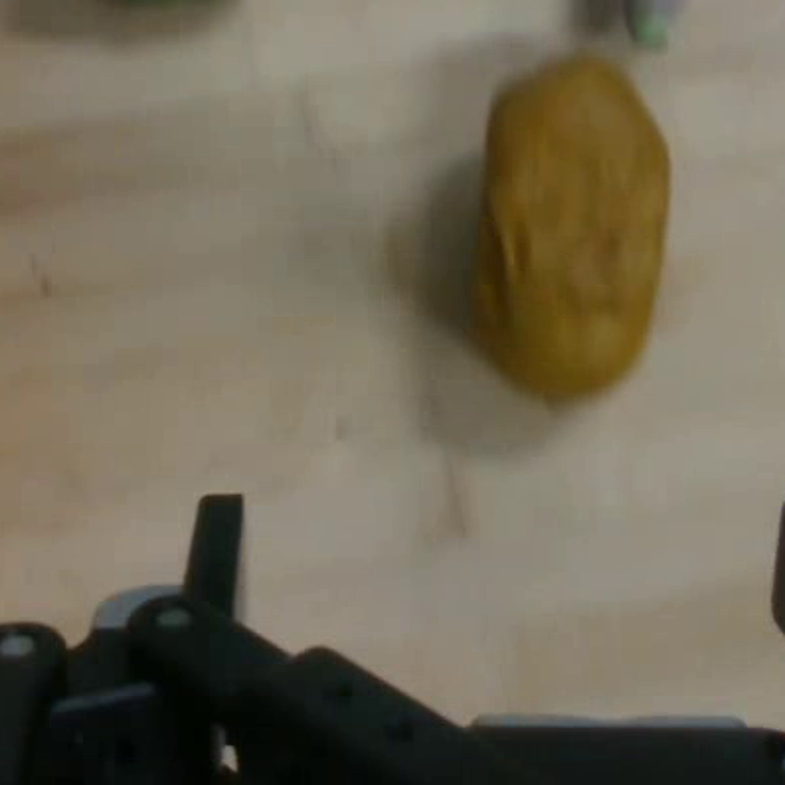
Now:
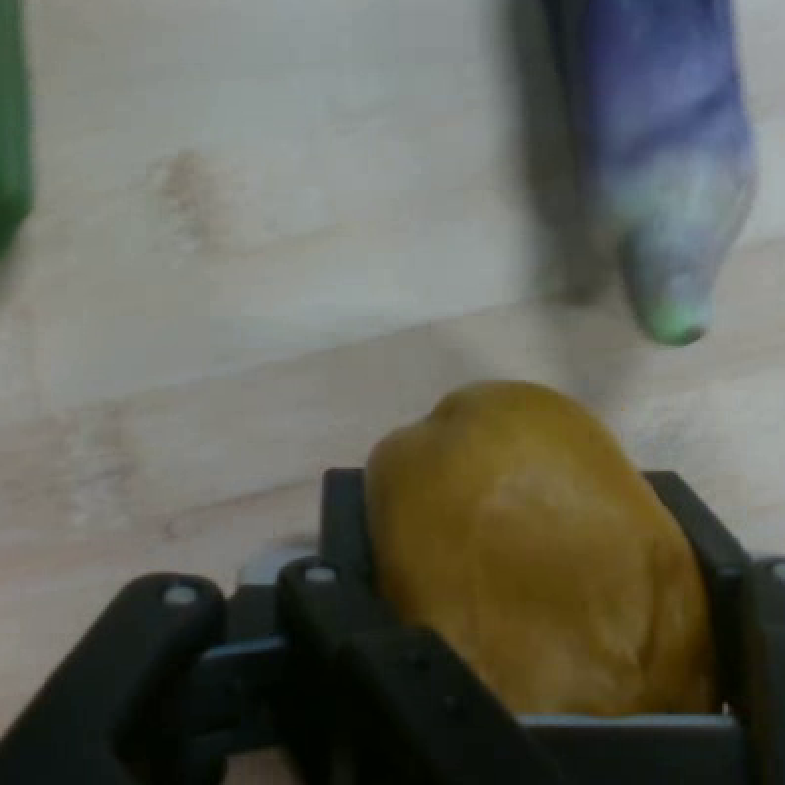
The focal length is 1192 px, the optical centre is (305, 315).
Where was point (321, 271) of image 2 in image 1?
[436, 4]
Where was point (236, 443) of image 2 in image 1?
[380, 107]
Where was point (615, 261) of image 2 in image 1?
[621, 3]
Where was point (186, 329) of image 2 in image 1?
[351, 35]
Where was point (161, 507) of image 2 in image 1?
[333, 142]
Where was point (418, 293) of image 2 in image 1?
[497, 20]
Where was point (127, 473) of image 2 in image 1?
[313, 121]
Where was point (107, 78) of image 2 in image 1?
out of view
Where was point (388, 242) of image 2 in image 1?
out of view
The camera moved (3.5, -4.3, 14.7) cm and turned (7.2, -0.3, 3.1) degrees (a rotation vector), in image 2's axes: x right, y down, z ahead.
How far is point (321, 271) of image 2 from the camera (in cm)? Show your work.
In image 1: (436, 4)
Lens distortion: small
Without the rotation = (436, 4) rotated by (-7.2, 0.3, -3.1) degrees = (426, 153)
Shift in y = 153 − 271 = -118 px
Pixels from centre = 153 − 315 = -162 px
Depth = (focal length × move down − pixels from centre × move ahead) ÷ shift = (1192 × (-4.3) − (-162) × 14.7) ÷ (-118) = (-5125.6 − (-2381.4)) ÷ (-118) = -2744.2 ÷ (-118) = 23.3 cm
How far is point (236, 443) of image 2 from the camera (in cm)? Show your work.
In image 1: (380, 107)
Lens distortion: small
Without the rotation = (380, 107) rotated by (-7.2, 0.3, -3.1) degrees = (378, 255)
Shift in y = 255 − 443 = -188 px
Pixels from centre = 255 − 315 = -60 px
Depth = (focal length × move down − pixels from centre × move ahead) ÷ shift = (1192 × (-4.3) − (-60) × 14.7) ÷ (-188) = (-5125.6 − (-882)) ÷ (-188) = -4243.6 ÷ (-188) = 22.6 cm
